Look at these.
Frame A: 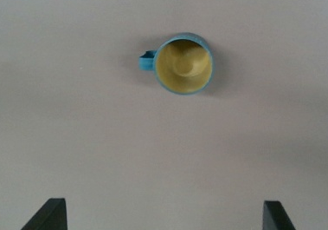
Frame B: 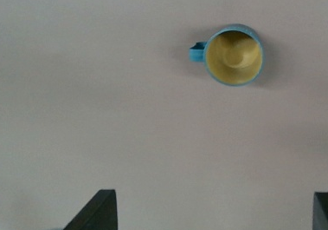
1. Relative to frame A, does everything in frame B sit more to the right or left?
right
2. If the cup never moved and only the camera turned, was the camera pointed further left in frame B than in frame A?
yes
